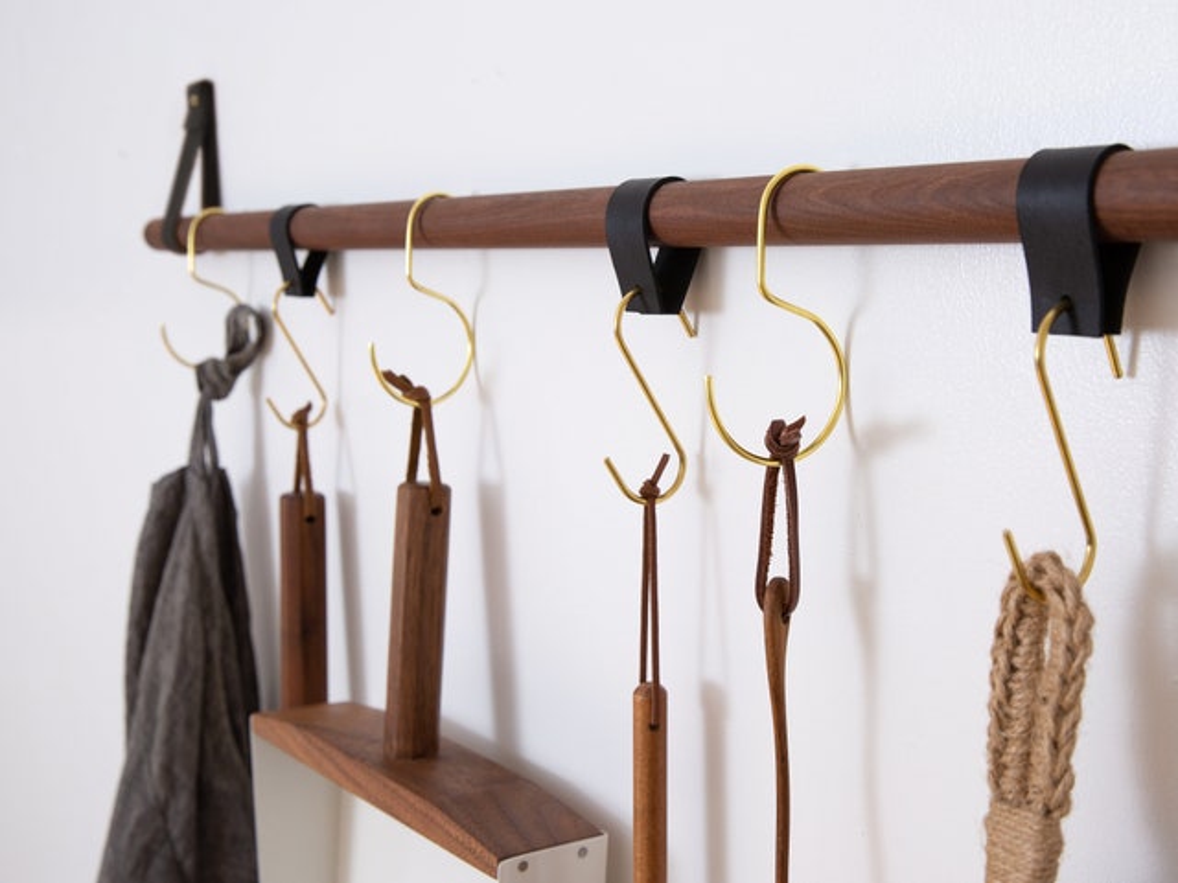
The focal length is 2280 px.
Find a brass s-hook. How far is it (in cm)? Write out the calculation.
Pixel: (1064, 449)
Edge pixels: (1042, 600), (1068, 298)
Size in pixels = √((1068 − 1042)² + (600 − 298)²) = 303 px
Actual size ≈ 8.1 cm
Distance = focal length × actual size ÷ size in pixels = 2280 × 8.1 ÷ 303 = 61.0 cm
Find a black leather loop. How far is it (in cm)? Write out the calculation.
Pixel: (1070, 243)
Edge pixels: (1051, 149), (1088, 335)
Size in pixels = √((1088 − 1051)² + (335 − 149)²) = 190 px
Actual size ≈ 5.1 cm
Distance = focal length × actual size ÷ size in pixels = 2280 × 5.1 ÷ 190 = 61.2 cm
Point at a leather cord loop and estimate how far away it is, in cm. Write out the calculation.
Pixel: (650, 595)
Edge pixels: (650, 727), (661, 455)
Size in pixels = √((661 − 650)² + (727 − 455)²) = 272 px
Actual size ≈ 9.2 cm
Distance = focal length × actual size ÷ size in pixels = 2280 × 9.2 ÷ 272 = 77.1 cm
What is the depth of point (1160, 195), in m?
0.588
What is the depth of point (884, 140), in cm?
70.2
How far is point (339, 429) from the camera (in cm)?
98.0
